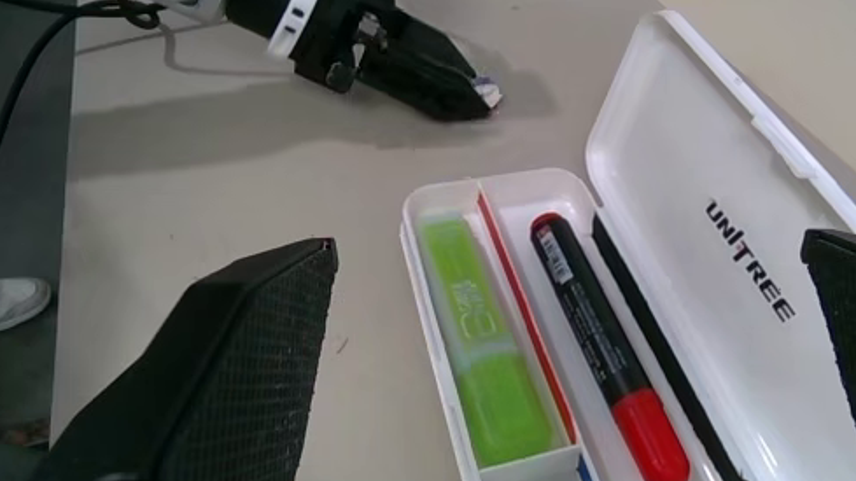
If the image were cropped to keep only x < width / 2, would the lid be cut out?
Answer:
yes
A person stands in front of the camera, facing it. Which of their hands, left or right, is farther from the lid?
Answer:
right
